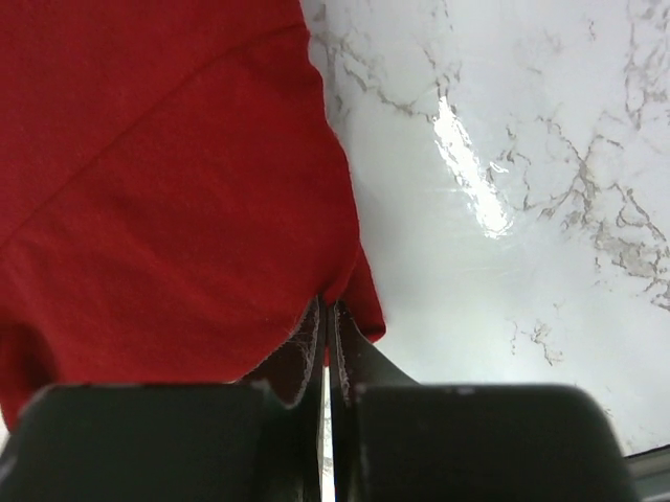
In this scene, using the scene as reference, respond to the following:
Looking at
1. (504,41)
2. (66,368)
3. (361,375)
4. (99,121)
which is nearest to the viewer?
(361,375)

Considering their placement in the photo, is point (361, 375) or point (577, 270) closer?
point (361, 375)

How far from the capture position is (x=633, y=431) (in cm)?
16.2

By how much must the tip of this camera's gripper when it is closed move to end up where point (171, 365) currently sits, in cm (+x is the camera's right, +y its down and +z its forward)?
(-6.2, 2.4, 1.3)

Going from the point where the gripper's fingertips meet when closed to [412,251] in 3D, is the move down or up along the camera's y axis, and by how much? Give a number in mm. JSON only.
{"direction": "up", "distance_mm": 21}

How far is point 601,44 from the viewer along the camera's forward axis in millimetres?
114

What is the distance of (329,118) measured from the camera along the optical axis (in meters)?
0.130

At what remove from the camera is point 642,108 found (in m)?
0.119

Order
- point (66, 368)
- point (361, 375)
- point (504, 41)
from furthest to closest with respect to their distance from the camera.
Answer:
point (66, 368), point (504, 41), point (361, 375)

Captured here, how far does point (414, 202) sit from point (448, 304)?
1.62 inches

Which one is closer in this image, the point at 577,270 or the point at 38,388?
the point at 577,270

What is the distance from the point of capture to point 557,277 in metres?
0.141

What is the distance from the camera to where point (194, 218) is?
14.3 centimetres

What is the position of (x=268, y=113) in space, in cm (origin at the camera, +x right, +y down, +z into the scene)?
(-2.0, -4.3, 12.7)

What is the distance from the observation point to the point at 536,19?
113 mm

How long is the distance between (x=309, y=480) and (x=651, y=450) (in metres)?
0.170

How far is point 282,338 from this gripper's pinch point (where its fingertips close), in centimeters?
2.1

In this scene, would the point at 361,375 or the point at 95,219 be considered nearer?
the point at 361,375

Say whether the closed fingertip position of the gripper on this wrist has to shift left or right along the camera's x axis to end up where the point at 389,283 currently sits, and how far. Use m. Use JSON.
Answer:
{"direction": "right", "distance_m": 0.023}

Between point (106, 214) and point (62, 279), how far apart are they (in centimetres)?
3.5

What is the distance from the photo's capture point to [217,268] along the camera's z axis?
0.147 meters

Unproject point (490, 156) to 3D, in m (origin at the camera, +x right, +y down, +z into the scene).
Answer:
(0.050, -0.030, 0.129)

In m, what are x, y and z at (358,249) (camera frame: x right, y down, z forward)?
(0.009, -0.001, 0.141)

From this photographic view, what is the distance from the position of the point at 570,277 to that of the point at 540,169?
1.59 inches

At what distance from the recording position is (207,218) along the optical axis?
14.2 centimetres

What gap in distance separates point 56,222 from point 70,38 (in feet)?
0.211

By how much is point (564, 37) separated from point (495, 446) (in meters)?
0.124
